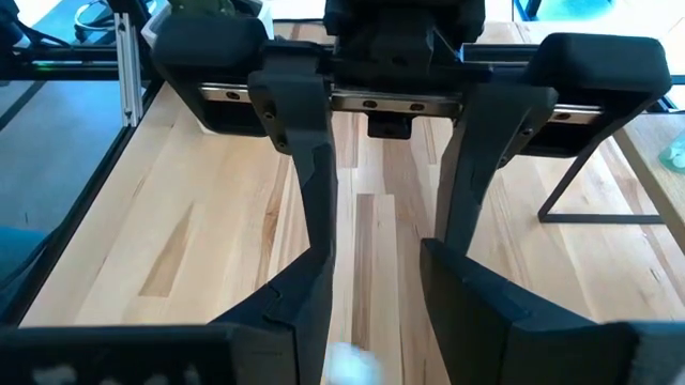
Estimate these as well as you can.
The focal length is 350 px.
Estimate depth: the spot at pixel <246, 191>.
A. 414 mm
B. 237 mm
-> A
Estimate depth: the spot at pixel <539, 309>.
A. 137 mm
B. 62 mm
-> B
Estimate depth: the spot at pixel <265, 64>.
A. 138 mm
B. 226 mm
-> A
